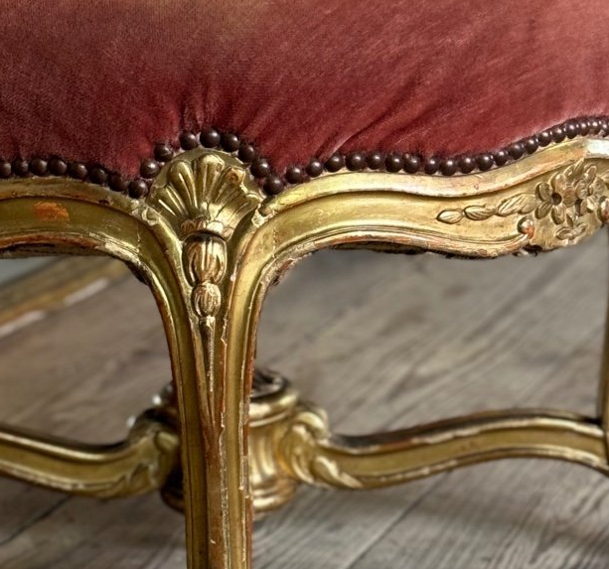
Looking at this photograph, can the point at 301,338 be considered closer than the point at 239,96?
No

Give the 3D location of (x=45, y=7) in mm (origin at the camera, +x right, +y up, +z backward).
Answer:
(-140, 150, -840)

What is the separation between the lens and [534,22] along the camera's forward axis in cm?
87

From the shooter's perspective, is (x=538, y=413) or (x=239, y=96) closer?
(x=239, y=96)

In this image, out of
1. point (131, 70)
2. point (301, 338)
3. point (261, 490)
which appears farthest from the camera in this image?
point (301, 338)

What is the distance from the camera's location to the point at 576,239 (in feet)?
3.16

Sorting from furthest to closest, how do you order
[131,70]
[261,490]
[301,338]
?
1. [301,338]
2. [261,490]
3. [131,70]

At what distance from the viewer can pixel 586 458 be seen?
3.71ft

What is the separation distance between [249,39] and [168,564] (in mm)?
496

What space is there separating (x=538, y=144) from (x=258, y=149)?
172 mm

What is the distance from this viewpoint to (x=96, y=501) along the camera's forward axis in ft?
4.18

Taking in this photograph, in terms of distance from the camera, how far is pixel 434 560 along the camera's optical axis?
3.85ft

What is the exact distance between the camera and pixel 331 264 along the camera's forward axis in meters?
1.87

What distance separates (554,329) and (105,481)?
2.22 ft

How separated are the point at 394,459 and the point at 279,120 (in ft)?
1.16

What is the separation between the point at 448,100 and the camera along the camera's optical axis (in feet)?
2.82

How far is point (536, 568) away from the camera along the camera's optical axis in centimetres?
116

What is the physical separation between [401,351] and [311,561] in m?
0.44

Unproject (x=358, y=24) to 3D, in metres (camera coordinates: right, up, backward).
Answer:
(0.03, 0.14, -0.83)

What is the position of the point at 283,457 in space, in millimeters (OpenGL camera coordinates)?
(-15, -123, -1116)

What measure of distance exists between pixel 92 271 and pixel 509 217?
970mm

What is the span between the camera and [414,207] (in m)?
0.88
